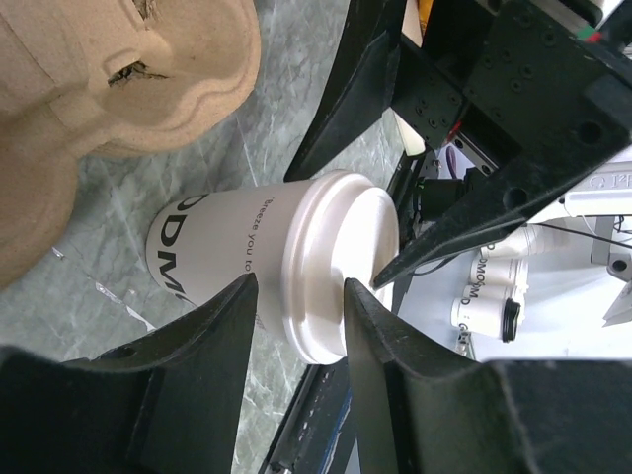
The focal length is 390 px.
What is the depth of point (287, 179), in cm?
20.3
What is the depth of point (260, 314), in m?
0.157
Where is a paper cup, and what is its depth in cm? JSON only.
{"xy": [312, 234], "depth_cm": 14.7}
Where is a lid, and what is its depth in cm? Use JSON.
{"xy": [343, 236], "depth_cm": 15.2}
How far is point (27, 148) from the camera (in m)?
0.117
